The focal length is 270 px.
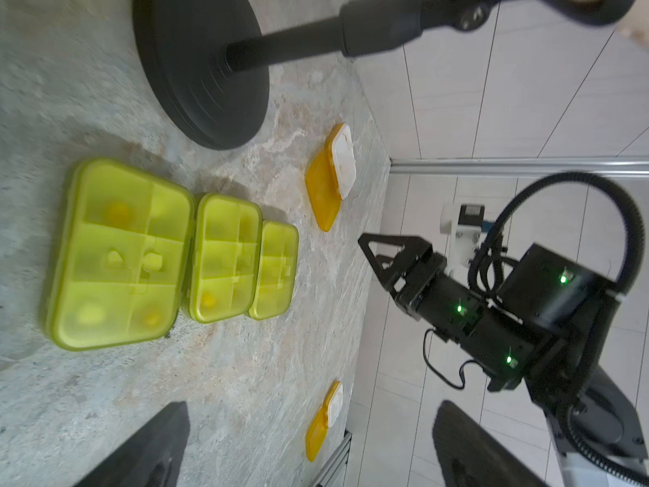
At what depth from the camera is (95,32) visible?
139 millimetres

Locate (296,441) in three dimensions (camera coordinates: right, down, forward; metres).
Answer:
(-0.045, 0.293, 0.415)

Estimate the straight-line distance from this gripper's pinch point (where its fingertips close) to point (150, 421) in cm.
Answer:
5.0

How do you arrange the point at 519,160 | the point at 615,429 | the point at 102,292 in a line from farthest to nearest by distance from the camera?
1. the point at 519,160
2. the point at 615,429
3. the point at 102,292

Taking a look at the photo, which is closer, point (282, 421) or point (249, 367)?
point (249, 367)

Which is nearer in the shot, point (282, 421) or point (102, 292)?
point (102, 292)

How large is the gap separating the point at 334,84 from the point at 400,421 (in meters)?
0.718

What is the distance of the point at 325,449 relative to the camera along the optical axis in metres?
0.553

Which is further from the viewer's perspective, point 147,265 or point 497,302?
point 497,302

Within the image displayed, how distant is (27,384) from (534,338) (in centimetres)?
38.5

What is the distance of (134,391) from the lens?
176 mm

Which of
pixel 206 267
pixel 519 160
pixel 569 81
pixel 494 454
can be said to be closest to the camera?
pixel 494 454

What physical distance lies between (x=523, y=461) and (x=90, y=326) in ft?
2.628

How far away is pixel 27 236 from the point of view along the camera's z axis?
0.401 ft

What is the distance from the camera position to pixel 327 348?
485mm

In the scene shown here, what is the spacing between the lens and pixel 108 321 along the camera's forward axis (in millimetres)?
141

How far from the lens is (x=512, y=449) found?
0.586 metres

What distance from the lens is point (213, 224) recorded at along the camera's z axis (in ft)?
0.657

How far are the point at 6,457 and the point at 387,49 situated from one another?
0.895 feet

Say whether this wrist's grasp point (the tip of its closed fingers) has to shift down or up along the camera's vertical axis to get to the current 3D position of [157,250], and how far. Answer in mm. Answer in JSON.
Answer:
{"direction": "up", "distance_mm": 51}

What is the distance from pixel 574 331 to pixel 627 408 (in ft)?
0.245

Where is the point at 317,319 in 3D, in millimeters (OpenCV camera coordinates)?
(-12, 116, 433)

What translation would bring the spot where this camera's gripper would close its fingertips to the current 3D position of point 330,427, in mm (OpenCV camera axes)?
(15, 281, 424)

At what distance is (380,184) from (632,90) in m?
0.396

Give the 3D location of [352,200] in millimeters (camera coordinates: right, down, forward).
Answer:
(48, -72, 503)

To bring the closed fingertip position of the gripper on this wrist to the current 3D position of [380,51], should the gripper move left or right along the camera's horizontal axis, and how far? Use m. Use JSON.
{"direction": "right", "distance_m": 0.035}

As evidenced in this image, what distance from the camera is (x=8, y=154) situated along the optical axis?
0.114m
